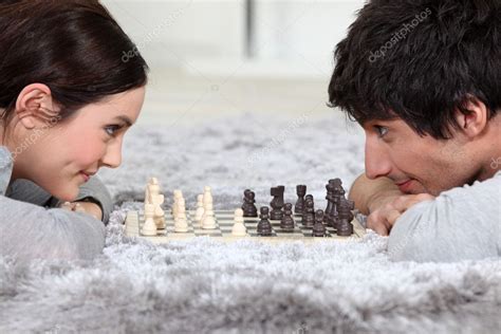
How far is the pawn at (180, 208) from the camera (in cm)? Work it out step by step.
Edges: (179, 197), (180, 217)
Real size ≈ 2.1 cm
Size in the image = √((180 - 179)² + (217 - 197)²) = 20 px
Focal length ≈ 1570 px
Depth = focal length · real size / size in the image = 1570 · 2.1 / 20 = 164.8 cm
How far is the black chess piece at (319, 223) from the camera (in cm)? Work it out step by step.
Edges: (319, 209), (319, 237)
Real size ≈ 2.9 cm
Size in the image = 237 - 209 = 28 px
Depth = focal length · real size / size in the image = 1570 · 2.9 / 28 = 162.6 cm
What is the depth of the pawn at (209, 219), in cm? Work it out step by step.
Edges: (208, 209), (208, 229)
Real size ≈ 2.1 cm
Size in the image = 229 - 209 = 20 px
Depth = focal length · real size / size in the image = 1570 · 2.1 / 20 = 164.8 cm
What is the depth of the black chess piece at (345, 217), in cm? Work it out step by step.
Edges: (344, 198), (344, 236)
Real size ≈ 3.9 cm
Size in the image = 236 - 198 = 38 px
Depth = focal length · real size / size in the image = 1570 · 3.9 / 38 = 161.1 cm
